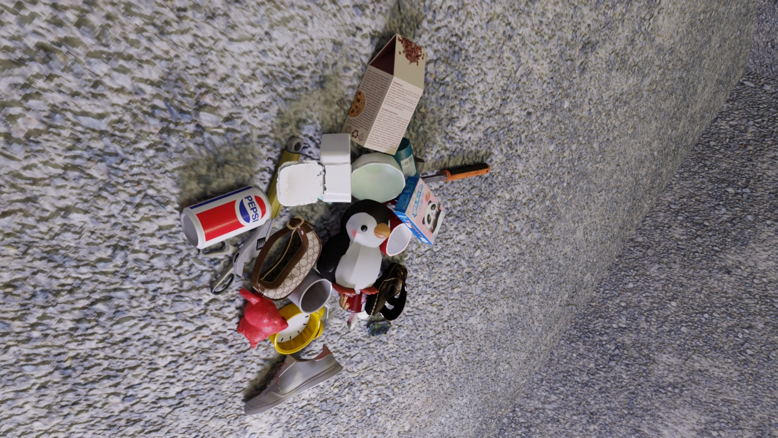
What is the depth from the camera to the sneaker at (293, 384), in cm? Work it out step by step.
Edges: (244, 410), (338, 362)
Physical span parallel to the image plane ≈ 24.0 cm
Span in pixels = √((338 − 244)² + (410 − 362)²) = 106 px
Focal length ≈ 560 px
Depth = focal length × physical span / span in pixels = 560 × 24.0 / 106 = 126.8 cm
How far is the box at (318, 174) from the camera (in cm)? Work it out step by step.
Edges: (277, 170), (351, 170)
Physical span parallel to the image plane ≈ 13.1 cm
Span in pixels = 351 − 277 = 74 px
Depth = focal length × physical span / span in pixels = 560 × 13.1 / 74 = 99.1 cm
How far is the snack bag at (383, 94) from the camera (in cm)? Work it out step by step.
Edges: (411, 41), (365, 147)
Physical span parallel to the image plane ≈ 21.9 cm
Span in pixels = √((411 − 365)² + (147 − 41)²) = 116 px
Depth = focal length × physical span / span in pixels = 560 × 21.9 / 116 = 105.7 cm
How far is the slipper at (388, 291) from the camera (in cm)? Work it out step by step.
Edges: (390, 263), (390, 320)
Physical span parallel to the image plane ≈ 13.6 cm
Span in pixels = 320 − 263 = 57 px
Depth = focal length × physical span / span in pixels = 560 × 13.6 / 57 = 133.6 cm
